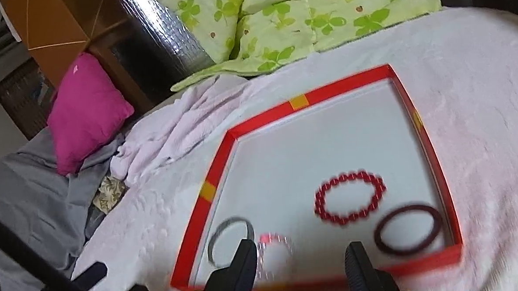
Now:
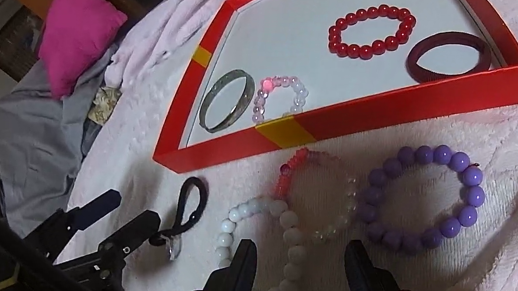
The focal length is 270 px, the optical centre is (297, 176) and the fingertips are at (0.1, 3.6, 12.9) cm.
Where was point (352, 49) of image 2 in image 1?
[333, 217]
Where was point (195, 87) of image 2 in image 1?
[202, 222]
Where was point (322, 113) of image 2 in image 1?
[307, 284]
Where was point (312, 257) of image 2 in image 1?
out of view
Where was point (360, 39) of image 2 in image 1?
[340, 205]
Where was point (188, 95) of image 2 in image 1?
[197, 230]
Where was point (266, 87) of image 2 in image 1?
[264, 241]
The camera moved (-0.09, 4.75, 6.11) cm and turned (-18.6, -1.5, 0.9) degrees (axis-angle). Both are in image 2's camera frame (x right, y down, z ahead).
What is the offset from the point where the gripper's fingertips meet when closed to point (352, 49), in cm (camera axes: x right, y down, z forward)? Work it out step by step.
In image 1: (333, 217)
Lens distortion: too large to triangulate
Depth by eye: about 16.7 cm
Right of the camera: about 3.8 cm
Down from the camera: about -8.7 cm
From the fingertips = (right, down, depth) - fingertips = (3.8, -8.7, 16.7) - (0.1, 3.6, 12.9) = (3.7, -12.3, 3.8) cm
Between the fingers? no
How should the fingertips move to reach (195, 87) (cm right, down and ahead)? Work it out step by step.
In image 1: (202, 222)
Lens distortion: too large to triangulate
Depth by eye: about 25.7 cm
Right of the camera: about -10.7 cm
Down from the camera: about -9.3 cm
From the fingertips = (right, down, depth) - fingertips = (-10.7, -9.3, 25.7) - (0.1, 3.6, 12.9) = (-10.8, -12.9, 12.8) cm
Between the fingers? no
